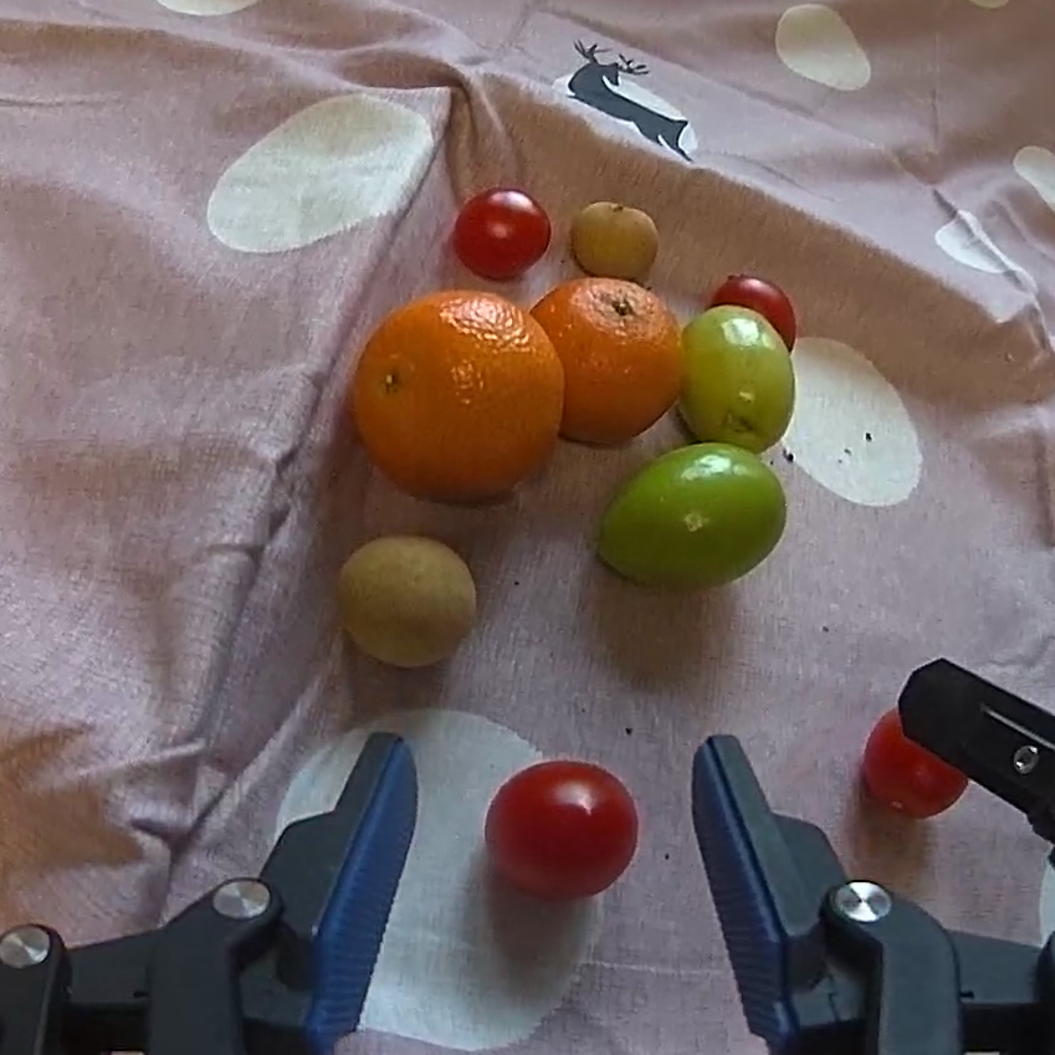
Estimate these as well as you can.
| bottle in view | no |
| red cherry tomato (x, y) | x=562, y=828 |
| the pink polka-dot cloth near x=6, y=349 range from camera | 14.5 centimetres |
